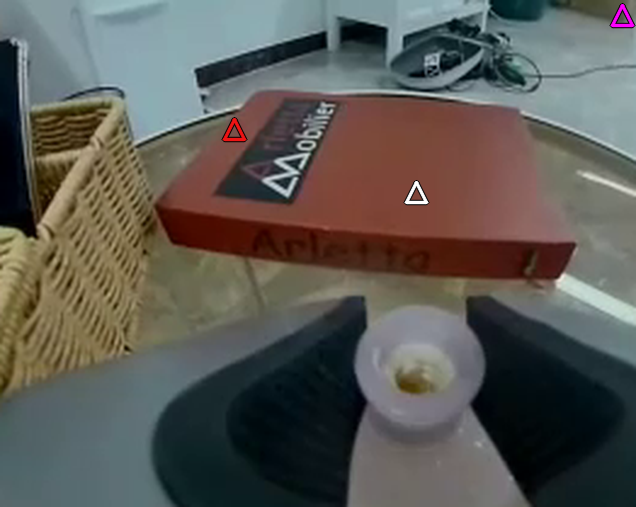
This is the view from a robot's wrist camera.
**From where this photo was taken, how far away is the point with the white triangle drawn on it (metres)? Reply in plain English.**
I'd estimate 0.23 m.

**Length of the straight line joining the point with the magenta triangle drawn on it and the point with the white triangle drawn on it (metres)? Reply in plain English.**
About 3.82 m, straight-line.

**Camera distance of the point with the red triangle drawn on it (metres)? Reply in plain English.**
0.29 m.

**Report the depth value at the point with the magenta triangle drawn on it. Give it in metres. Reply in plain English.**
It's about 2.07 m away.

